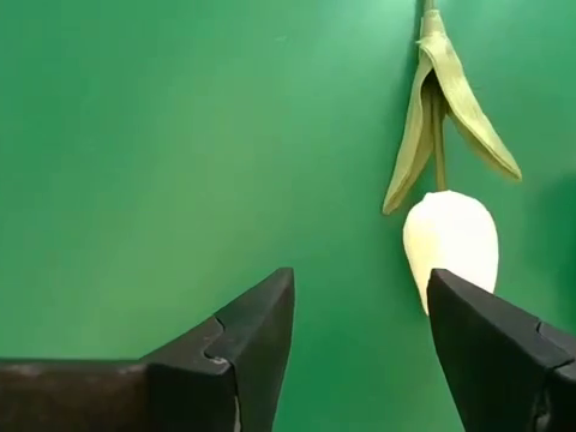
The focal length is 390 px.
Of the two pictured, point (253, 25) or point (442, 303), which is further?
point (253, 25)

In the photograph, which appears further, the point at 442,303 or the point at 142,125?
the point at 142,125

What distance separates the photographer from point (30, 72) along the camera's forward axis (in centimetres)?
16.2

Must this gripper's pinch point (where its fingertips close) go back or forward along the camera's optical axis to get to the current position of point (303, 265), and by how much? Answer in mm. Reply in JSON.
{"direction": "forward", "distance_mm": 45}

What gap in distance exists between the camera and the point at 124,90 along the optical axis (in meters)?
0.165

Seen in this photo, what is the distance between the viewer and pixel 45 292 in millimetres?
140

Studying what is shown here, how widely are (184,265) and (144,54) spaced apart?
93mm

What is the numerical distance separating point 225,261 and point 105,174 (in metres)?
0.057

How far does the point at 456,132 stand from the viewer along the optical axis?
179 millimetres

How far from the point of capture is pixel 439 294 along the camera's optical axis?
3.64 inches

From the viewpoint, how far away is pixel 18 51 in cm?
16.4

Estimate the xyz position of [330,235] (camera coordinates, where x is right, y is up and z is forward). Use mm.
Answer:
(18, -8, 158)

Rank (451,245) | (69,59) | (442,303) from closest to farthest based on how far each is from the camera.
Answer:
(442,303), (451,245), (69,59)

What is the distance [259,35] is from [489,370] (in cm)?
16.6

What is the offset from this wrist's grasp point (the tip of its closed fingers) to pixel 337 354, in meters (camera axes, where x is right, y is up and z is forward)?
(0.001, -0.032, 0.037)

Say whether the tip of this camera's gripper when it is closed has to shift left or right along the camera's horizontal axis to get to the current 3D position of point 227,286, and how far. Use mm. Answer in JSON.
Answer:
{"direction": "left", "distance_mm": 40}

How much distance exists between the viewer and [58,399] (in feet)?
0.120

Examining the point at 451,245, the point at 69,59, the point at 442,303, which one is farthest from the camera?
the point at 69,59

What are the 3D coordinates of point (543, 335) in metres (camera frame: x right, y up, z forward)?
(0.045, -0.021, 0.064)

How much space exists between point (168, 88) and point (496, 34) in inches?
6.68

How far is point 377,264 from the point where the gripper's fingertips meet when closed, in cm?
5.2

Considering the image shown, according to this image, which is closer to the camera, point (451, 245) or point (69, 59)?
point (451, 245)

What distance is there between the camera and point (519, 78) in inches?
7.60

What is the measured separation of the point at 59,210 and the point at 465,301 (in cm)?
14.2

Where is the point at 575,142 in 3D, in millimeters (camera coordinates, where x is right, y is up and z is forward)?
(146, 38, 187)

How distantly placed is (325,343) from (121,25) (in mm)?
159

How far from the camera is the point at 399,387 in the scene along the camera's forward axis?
0.474ft
